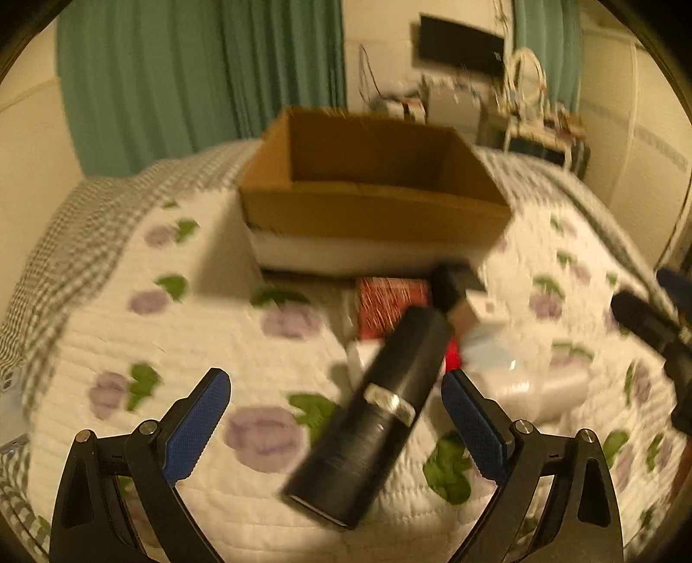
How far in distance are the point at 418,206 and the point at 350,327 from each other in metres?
0.107

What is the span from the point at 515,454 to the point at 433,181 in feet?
1.216

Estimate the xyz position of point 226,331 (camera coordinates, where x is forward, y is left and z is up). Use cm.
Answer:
(20.5, 9.0, -2.9)

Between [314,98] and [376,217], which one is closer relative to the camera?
[376,217]

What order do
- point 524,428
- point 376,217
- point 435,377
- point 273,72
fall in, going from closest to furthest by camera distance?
point 524,428 → point 435,377 → point 376,217 → point 273,72

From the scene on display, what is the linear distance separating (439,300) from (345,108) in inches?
85.12

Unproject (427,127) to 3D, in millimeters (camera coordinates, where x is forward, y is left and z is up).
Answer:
(278, -117, 218)

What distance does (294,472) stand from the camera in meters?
0.117

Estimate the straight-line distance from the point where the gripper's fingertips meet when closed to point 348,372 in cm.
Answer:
6.2

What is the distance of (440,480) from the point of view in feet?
0.372

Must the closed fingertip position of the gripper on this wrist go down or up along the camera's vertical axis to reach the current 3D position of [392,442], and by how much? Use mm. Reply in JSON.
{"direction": "down", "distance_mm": 38}

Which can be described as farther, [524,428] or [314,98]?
[314,98]

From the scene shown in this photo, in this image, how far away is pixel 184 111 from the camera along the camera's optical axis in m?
1.066

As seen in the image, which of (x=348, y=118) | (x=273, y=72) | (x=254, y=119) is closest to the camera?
(x=348, y=118)

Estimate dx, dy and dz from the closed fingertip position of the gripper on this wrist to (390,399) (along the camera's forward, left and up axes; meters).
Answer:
(-0.001, -0.028, -0.018)

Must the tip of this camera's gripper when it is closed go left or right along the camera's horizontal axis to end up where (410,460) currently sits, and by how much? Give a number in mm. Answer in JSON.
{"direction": "right", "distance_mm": 42}

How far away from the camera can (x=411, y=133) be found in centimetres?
28.8

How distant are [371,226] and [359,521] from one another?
18.8 centimetres

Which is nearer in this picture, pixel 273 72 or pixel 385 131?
pixel 385 131

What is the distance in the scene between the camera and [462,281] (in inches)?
8.05

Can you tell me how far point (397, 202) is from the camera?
0.174 m

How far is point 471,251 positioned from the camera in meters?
0.210

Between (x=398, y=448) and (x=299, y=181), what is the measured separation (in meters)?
0.344

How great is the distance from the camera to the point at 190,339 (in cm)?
19.1

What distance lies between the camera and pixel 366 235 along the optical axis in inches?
7.78

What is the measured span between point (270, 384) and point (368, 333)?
0.083m

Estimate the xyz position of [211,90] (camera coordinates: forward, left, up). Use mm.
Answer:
(1300, 875, 1451)
